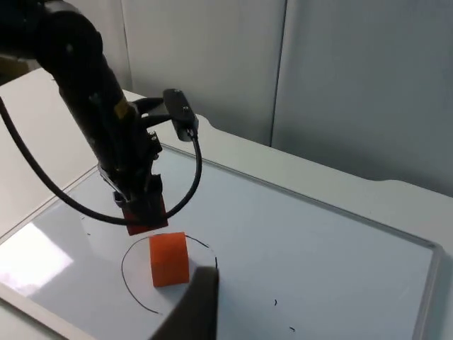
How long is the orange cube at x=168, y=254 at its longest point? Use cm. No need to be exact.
Approx. 7cm
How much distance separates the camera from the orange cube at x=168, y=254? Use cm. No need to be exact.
Approx. 56cm
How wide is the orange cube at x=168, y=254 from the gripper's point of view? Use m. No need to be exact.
Approx. 0.05m
